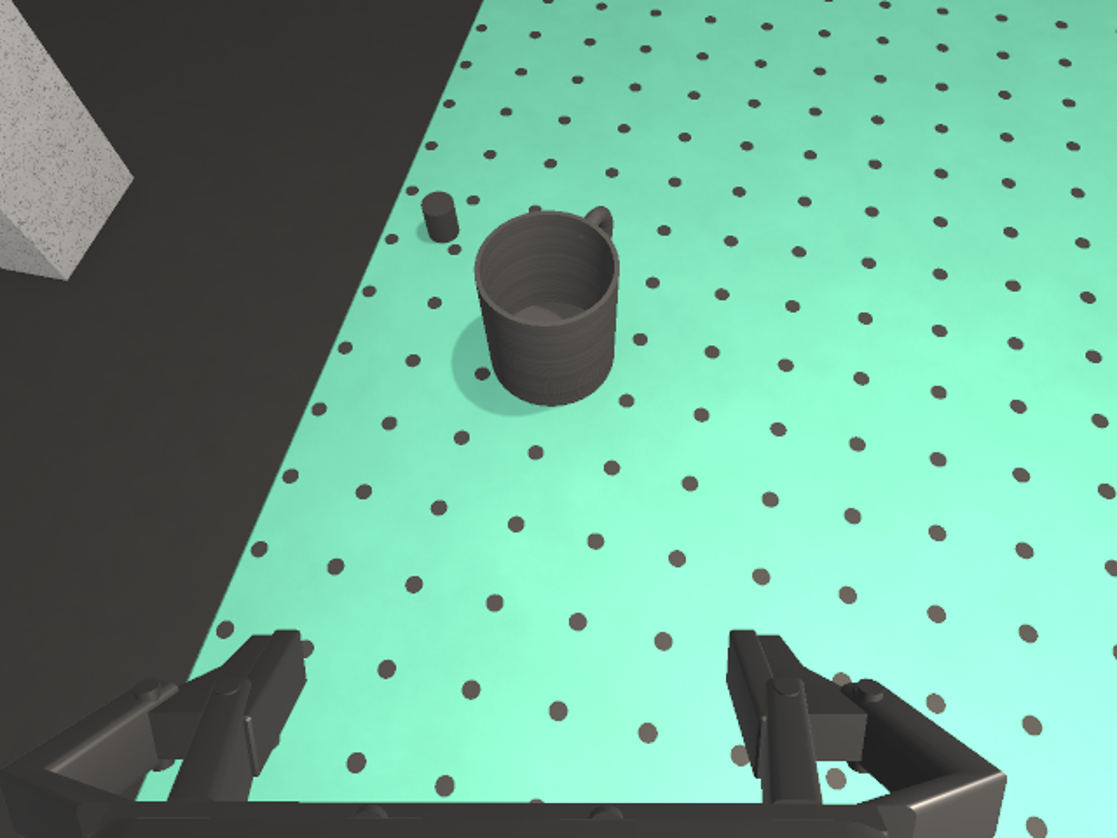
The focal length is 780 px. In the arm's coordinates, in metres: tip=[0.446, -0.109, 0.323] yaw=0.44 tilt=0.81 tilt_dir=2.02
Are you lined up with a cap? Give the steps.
Cap: pixel (440, 217)
Spot straight below the gripper: (555, 759)
Gap right in the picture ≈ -0.082 m
Gap up in the picture ≈ 0.348 m
Picture right, in the arm's axes = (cos(yaw), sin(yaw)) = (cos(0.44), sin(0.44)) = (0.905, 0.426)
Picture up, in the arm's axes = (-sin(yaw), cos(yaw)) = (-0.426, 0.905)
Move = gap right × picture right + gap up × picture up = -0.082 × (0.905, 0.426) + 0.348 × (-0.426, 0.905) = (-0.222, 0.280) m
Goal = tip + move = (0.446, -0.109) + (-0.222, 0.280) = (0.224, 0.171) m
Distance to move = √((-0.222)² + 0.280²) = 0.357 m
Lined up (within 0.02 m)? 0.357 ≥ 0.02, so no
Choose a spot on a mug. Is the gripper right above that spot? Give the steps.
Mug: pixel (550, 287)
Spot straight below the gripper: (555, 759)
Gap right in the picture ≈ -0.005 m
Gap up in the picture ≈ 0.291 m
Picture right, in the arm's axes = (cos(yaw), sin(yaw)) = (cos(0.44), sin(0.44)) = (0.905, 0.426)
Picture up, in the arm's axes = (-sin(yaw), cos(yaw)) = (-0.426, 0.905)
Move = gap right × picture right + gap up × picture up = -0.005 × (0.905, 0.426) + 0.291 × (-0.426, 0.905) = (-0.128, 0.261) m
Goal = tip + move = (0.446, -0.109) + (-0.128, 0.261) = (0.318, 0.152) m
Distance to move = √((-0.128)² + 0.261²) = 0.291 m
Lined up (within 0.02 m)? 0.291 ≥ 0.02, so no
